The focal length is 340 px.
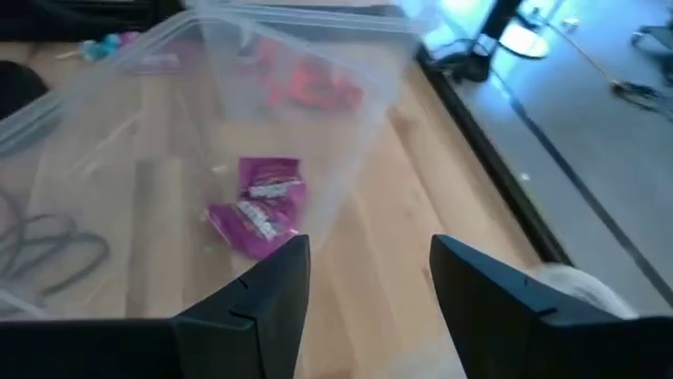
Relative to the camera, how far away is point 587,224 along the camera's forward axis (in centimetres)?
161.7

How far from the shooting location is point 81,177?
13.32 inches

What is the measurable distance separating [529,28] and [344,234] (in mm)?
3020

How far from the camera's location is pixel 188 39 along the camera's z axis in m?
0.495

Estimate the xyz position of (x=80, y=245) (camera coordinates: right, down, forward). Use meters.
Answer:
(-0.233, 0.050, 0.299)

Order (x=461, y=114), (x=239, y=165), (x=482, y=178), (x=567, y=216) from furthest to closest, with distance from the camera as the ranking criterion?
(x=567, y=216), (x=461, y=114), (x=482, y=178), (x=239, y=165)

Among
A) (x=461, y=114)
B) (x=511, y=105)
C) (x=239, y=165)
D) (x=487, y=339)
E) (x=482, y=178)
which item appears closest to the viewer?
(x=487, y=339)

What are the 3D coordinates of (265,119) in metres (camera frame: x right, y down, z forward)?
(-0.098, -0.088, 0.428)

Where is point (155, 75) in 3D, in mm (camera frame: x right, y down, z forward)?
(-245, -149, 440)

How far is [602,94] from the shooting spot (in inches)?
91.39

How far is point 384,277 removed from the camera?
13.06 inches

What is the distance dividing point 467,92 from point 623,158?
96.3cm

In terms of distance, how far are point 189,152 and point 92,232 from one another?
0.123m

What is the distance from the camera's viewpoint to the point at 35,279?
0.277 meters

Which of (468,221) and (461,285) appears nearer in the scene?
(461,285)

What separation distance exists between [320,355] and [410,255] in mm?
133

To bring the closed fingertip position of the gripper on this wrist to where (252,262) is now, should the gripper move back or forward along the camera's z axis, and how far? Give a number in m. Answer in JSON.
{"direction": "forward", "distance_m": 0.207}

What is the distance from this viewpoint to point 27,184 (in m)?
0.324

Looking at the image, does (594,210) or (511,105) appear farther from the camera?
(511,105)

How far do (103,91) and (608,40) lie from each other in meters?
3.651

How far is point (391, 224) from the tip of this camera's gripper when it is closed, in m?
0.264

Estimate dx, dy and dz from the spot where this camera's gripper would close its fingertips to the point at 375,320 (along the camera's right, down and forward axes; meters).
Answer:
(0.019, 0.099, 0.197)

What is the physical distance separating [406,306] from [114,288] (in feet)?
0.838

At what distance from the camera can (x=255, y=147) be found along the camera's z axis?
39.9 centimetres

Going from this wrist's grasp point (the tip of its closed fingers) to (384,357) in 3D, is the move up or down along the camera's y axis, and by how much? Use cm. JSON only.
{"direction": "down", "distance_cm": 12.4}

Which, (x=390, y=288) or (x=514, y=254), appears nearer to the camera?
(x=390, y=288)

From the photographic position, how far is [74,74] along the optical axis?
41.7cm
